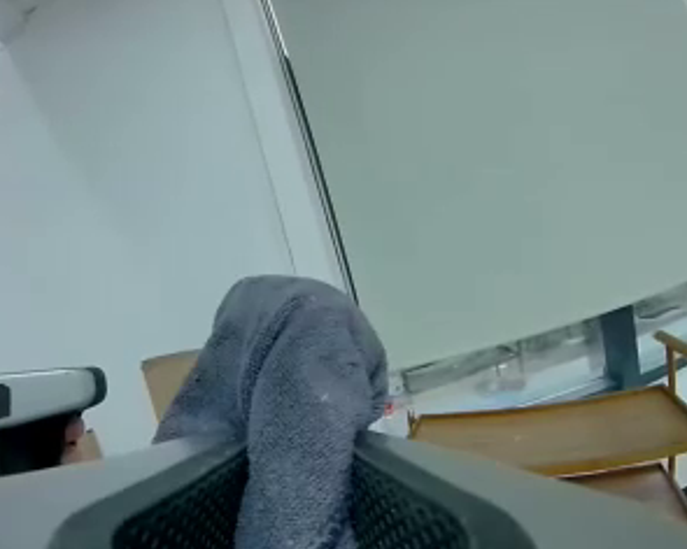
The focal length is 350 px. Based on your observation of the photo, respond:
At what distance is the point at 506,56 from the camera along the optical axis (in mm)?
1073

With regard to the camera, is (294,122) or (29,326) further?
(29,326)

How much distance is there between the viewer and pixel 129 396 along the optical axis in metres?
1.07

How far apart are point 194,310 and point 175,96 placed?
2.396ft

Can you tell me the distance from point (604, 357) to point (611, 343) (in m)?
0.09

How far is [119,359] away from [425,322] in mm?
1070

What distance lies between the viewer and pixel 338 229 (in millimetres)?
1177

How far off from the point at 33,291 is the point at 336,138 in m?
1.38

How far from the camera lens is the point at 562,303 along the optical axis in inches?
42.84

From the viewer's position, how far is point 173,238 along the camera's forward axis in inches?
40.65

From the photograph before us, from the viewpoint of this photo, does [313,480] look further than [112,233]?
No

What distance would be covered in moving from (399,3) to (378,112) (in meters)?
0.47

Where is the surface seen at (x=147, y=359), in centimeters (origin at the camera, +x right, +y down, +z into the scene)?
(-65.7, 29.5, 105.9)

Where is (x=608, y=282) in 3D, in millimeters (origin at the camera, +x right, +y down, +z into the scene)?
(914, 34, 1062)

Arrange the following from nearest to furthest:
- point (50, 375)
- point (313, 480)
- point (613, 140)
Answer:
point (313, 480) < point (50, 375) < point (613, 140)

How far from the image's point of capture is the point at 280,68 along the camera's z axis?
1059 mm

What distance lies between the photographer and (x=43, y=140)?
1098mm

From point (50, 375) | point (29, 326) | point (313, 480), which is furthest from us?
point (29, 326)

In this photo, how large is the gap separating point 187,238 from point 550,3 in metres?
1.60

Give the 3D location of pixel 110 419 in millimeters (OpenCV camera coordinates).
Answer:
(-857, 557, 1088)

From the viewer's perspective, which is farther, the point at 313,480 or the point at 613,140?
the point at 613,140

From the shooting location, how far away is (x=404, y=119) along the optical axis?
1133mm

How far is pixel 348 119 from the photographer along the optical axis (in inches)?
45.52
